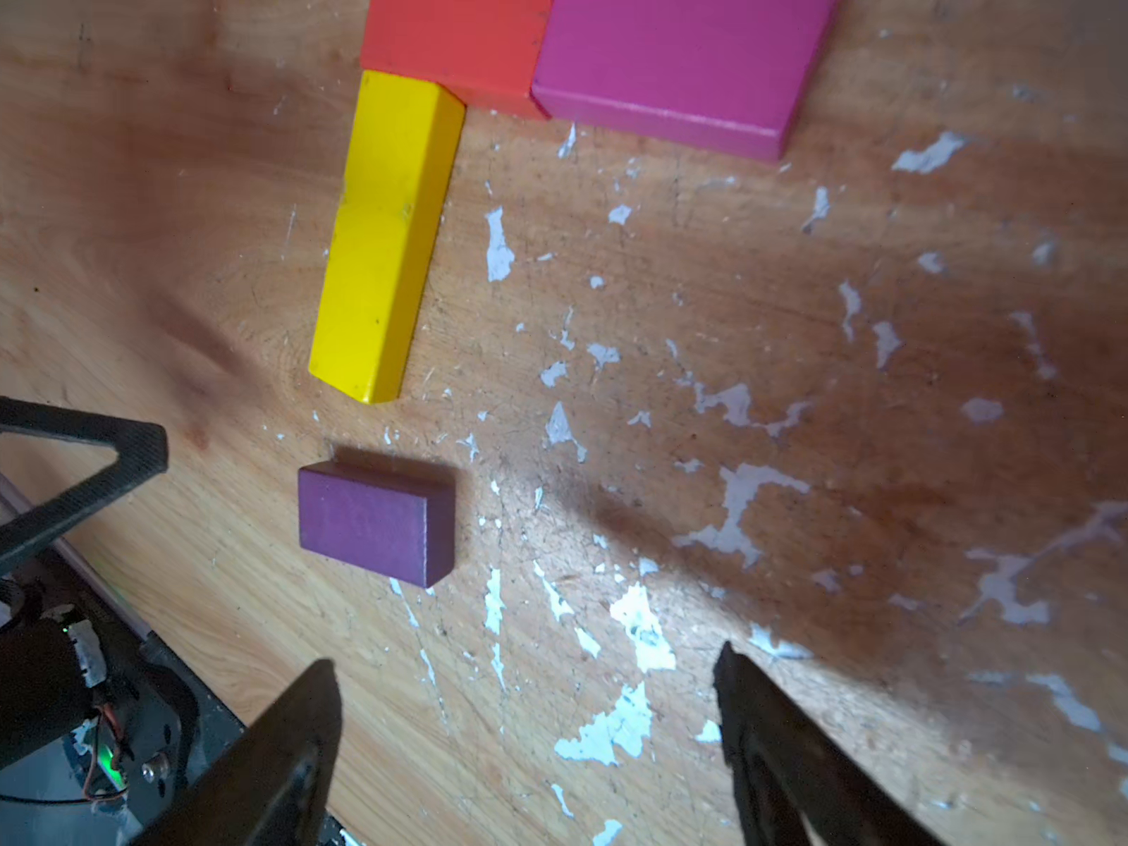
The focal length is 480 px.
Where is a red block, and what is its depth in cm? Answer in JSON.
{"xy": [466, 45], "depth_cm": 12.7}
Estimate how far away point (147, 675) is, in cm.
25.0
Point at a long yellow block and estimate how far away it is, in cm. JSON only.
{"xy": [409, 115], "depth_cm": 14.0}
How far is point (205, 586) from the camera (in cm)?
23.2
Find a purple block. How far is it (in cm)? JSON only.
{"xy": [376, 521], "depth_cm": 15.8}
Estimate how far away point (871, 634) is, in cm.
11.0
